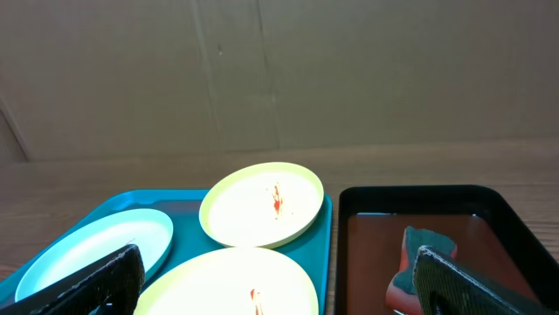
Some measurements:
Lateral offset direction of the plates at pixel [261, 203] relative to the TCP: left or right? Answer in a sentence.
To grasp the plates, the jaws have to slide left.
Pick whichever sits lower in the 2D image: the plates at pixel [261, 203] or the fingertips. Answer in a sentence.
The fingertips are lower in the 2D image.
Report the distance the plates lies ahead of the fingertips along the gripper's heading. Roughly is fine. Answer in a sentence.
Along the gripper's pointing direction, the plates lie ahead of the fingertips by 301 millimetres.
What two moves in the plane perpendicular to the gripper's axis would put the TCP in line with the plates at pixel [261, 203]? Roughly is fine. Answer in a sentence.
The in-plane displacement from the gripper axis to the plates at pixel [261, 203] amounts to 26 millimetres left and 180 millimetres down.
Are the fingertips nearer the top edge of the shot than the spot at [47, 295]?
Yes.
